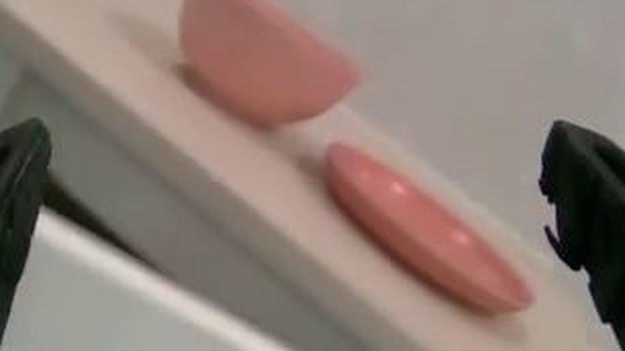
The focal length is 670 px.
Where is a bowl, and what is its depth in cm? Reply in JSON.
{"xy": [260, 45], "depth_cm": 41.3}
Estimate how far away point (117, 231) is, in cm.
35.4
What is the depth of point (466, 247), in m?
0.50
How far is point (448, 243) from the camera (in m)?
0.49
